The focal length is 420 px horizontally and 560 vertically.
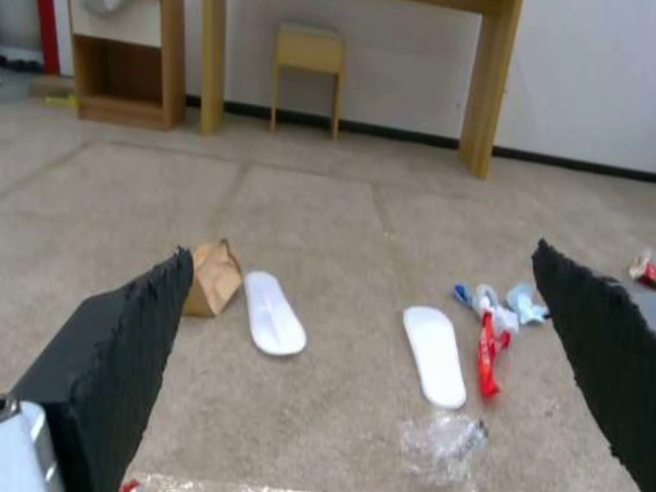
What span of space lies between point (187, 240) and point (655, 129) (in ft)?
8.541

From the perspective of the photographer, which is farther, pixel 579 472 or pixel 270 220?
pixel 270 220

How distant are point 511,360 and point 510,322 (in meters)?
0.074

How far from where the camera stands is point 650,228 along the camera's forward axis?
5.816 ft

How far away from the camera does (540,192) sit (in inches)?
77.00

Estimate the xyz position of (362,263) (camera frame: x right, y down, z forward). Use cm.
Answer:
(9.6, 3.6, 116.3)

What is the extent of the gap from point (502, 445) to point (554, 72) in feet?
6.851

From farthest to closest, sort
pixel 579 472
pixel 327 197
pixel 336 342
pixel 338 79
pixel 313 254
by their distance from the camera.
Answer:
1. pixel 338 79
2. pixel 327 197
3. pixel 313 254
4. pixel 336 342
5. pixel 579 472

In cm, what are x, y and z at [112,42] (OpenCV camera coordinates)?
(-103.4, -73.3, 204.2)

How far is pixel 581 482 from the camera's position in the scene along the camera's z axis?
26.30 inches

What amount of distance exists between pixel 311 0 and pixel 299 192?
1.078 meters

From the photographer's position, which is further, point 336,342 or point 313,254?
point 313,254

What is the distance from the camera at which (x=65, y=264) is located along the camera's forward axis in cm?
96.4

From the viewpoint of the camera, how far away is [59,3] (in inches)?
87.72

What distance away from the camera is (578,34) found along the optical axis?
88.12 inches

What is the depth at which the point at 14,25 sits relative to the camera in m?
2.396

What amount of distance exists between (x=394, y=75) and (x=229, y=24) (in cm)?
90.8

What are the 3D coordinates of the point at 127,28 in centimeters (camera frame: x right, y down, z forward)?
(-84.0, -68.2, 178.0)

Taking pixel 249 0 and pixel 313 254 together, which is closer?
pixel 313 254

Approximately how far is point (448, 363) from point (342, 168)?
108.8cm

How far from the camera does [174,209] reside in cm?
128.5

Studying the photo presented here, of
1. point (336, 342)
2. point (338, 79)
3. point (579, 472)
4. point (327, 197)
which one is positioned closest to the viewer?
point (579, 472)

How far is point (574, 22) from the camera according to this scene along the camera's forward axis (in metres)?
2.222
